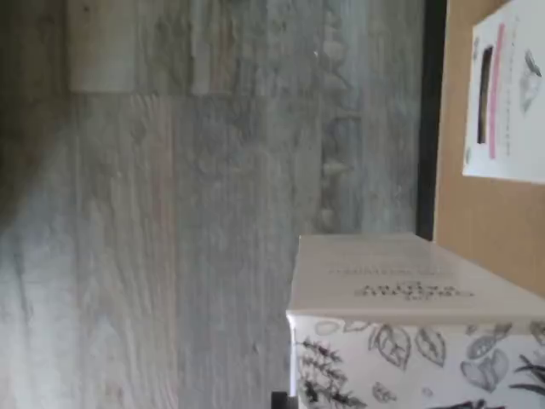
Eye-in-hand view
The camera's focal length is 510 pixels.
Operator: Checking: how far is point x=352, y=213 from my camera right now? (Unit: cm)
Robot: 50.7 centimetres.
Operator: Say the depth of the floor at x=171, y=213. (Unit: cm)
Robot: 50.3 centimetres.
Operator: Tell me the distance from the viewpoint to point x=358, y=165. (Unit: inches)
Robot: 19.7 inches.
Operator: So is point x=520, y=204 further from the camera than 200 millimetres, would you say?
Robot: Yes.
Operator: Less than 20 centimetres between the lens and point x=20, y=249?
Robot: No.
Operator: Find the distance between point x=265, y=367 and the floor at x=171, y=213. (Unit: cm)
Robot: 18.2 centimetres.
